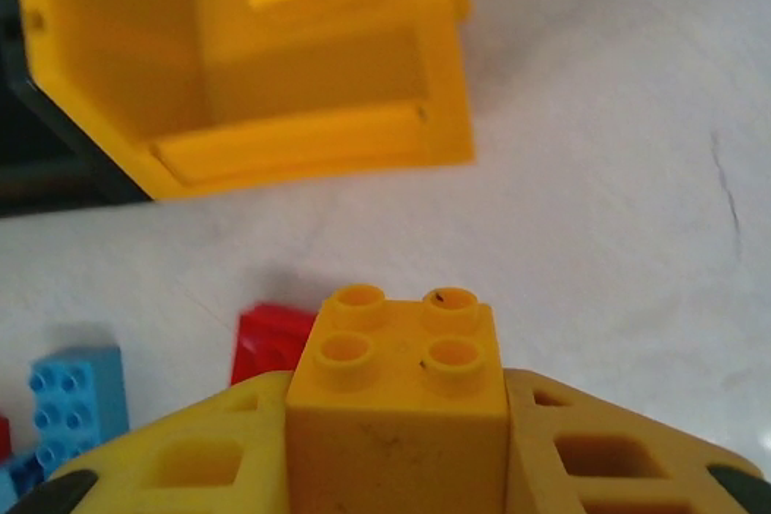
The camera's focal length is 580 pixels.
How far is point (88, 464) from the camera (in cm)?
6.5
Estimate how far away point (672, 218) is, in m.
0.202
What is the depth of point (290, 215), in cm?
23.6
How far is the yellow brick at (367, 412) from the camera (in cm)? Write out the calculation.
Physical size ~ 2.9 cm
Endpoints: (287, 412), (506, 412)
Size in the image = 506 - 287 = 219 px
Distance from the camera = focal length * physical size / size in the image = 580 * 2.9 / 219 = 7.7 cm
